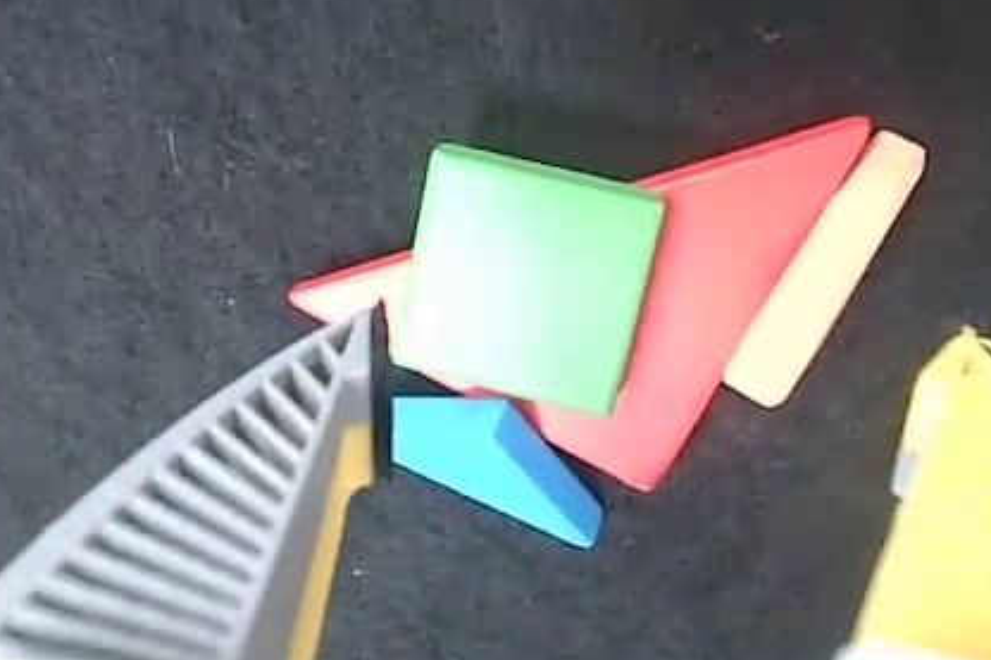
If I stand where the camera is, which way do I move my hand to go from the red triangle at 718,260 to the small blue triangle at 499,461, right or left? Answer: Left.
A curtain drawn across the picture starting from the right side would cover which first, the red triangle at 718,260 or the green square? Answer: The red triangle.
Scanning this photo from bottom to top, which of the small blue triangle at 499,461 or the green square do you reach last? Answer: The green square.
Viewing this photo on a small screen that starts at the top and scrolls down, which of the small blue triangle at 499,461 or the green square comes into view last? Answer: The small blue triangle.
